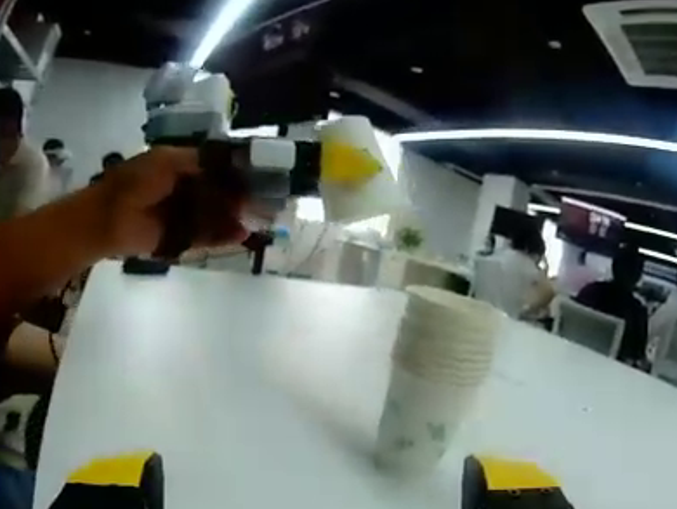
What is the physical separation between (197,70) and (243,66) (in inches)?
37.41

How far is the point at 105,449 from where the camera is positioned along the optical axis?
0.17m

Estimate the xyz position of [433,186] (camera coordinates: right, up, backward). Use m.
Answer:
(1.802, 1.305, -6.796)

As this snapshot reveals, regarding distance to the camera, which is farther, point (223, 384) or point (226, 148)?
point (223, 384)

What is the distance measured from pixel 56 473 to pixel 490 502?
0.21 metres

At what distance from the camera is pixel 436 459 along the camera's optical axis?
23.1cm

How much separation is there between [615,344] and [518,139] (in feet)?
14.05

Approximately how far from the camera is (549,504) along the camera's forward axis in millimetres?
69

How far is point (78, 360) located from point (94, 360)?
0.02 meters

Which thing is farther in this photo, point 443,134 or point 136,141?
point 443,134

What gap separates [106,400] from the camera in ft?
0.74

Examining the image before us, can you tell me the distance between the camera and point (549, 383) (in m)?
0.52

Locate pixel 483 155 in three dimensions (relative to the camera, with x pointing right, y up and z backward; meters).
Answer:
(2.615, 1.817, -6.137)

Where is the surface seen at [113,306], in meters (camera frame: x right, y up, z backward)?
(-0.307, -0.066, -0.434)

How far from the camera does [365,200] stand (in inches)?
11.08

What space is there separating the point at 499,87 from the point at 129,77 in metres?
4.49

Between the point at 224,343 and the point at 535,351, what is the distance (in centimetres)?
67.9

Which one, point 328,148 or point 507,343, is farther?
point 507,343

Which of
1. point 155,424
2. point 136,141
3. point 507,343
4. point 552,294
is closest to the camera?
point 155,424

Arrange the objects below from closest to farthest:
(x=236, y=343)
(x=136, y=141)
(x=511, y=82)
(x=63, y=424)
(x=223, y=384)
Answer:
(x=63, y=424) < (x=223, y=384) < (x=236, y=343) < (x=511, y=82) < (x=136, y=141)

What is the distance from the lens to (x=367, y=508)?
0.19 m

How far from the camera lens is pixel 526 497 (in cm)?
7.4

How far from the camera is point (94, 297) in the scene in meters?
0.45
